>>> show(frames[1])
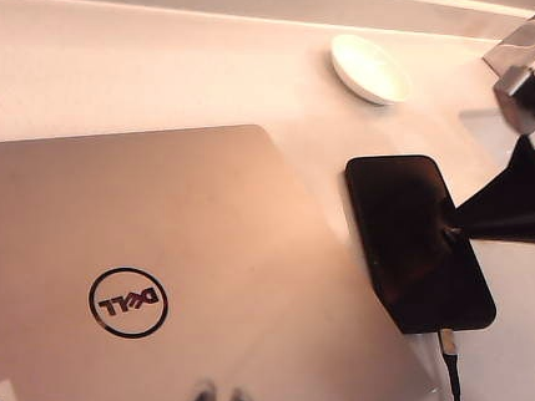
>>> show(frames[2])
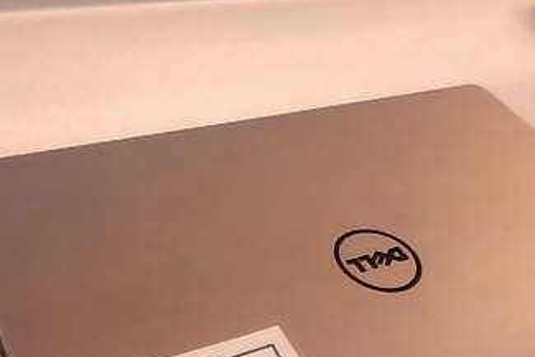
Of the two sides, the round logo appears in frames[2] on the right.
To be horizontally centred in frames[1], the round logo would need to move right.
